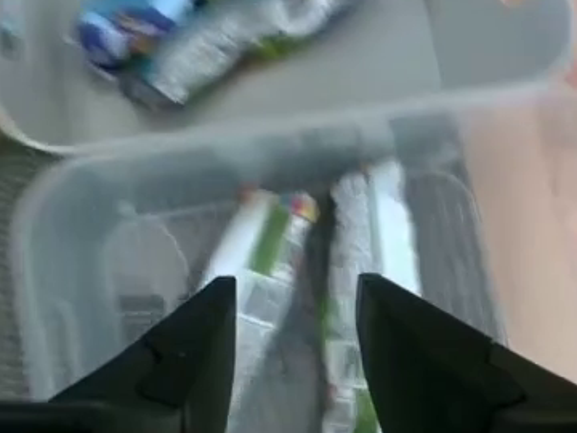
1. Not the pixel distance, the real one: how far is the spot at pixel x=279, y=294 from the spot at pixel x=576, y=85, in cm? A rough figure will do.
~20 cm
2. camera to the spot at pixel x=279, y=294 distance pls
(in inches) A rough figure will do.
The camera is 8 in from the spot at pixel x=279, y=294.
